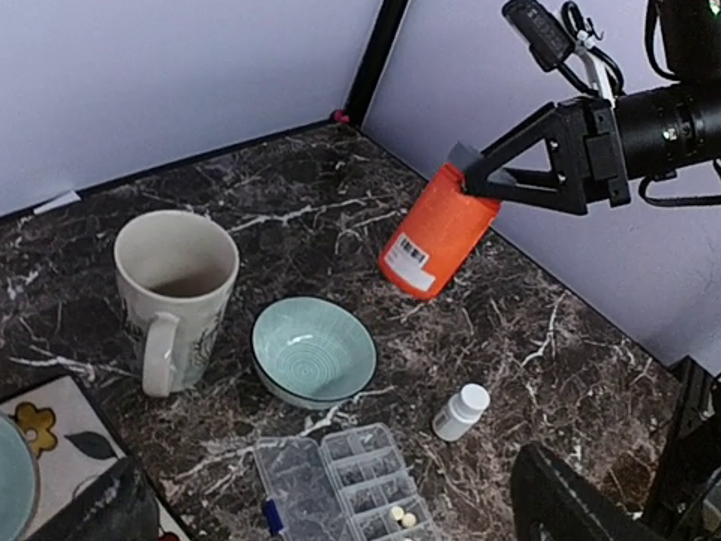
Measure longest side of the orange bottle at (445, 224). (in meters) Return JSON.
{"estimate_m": 0.080}
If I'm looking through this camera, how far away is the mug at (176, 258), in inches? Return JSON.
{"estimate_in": 15.9}
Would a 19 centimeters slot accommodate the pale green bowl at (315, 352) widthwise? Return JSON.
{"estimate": true}
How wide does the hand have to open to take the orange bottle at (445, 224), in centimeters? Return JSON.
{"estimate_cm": 5.1}
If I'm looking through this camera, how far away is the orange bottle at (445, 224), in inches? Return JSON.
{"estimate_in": 13.5}
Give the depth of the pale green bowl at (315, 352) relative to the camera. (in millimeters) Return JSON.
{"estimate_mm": 470}
